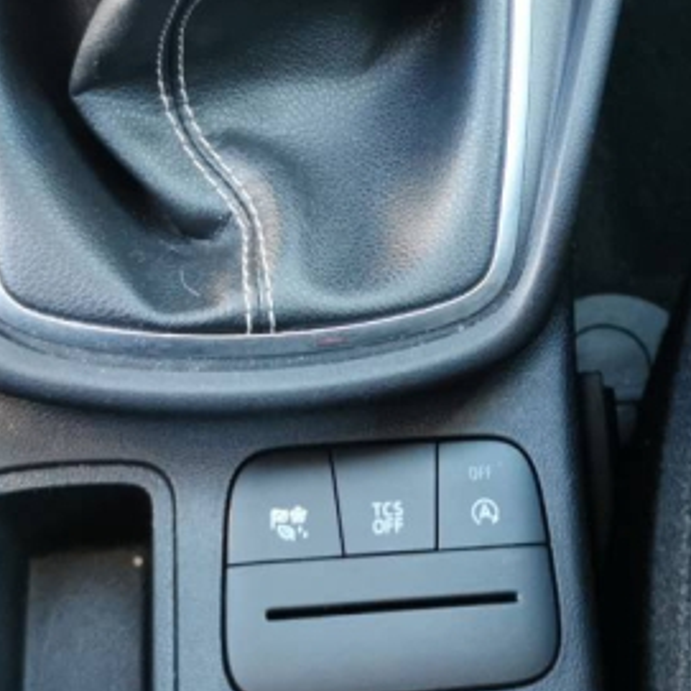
depth to the black plastic cover near [391, 625] - 615 millimetres.
the button panel near [388, 572] / the silver trim strip near [207, 340] distance - 64 millimetres.
closer one (point [666, 243], point [72, 373]) - Point [72, 373].
camera depth of the button panel near [388, 572] - 618 millimetres.
distance from point [72, 373] to the black plastic cover near [391, 625] - 87 millimetres.
the silver trim strip range from camera - 608 millimetres.
line length point [666, 243] to point [202, 156] - 325 millimetres.
point [202, 156] depth from viewpoint - 619 millimetres.
